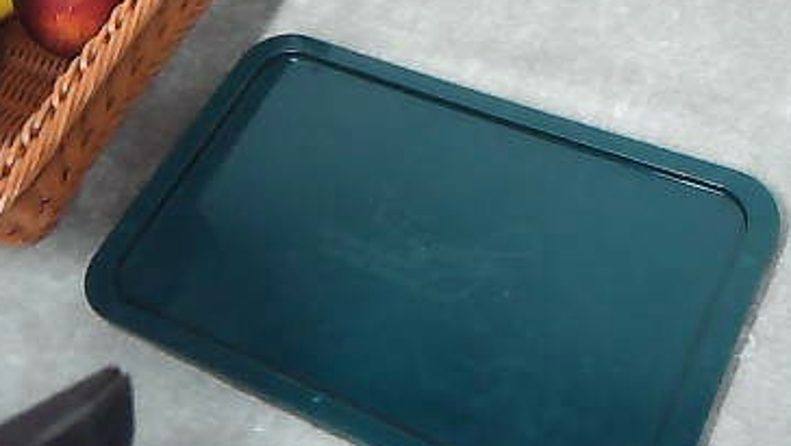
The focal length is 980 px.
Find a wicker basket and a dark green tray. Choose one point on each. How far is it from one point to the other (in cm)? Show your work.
Wicker basket: pixel (3, 186), depth ≈ 39.2 cm
Dark green tray: pixel (500, 292), depth ≈ 39.7 cm
Difference across the image ≈ 20.3 cm
Depth difference = 39.7 − 39.2 = 0.5 cm
Distance = √(difference across the image² + depth difference²) = √(20.3² + 0.5²) = 20.3 cm
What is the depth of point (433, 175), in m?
0.434
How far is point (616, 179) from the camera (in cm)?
41.7
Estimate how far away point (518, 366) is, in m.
0.379
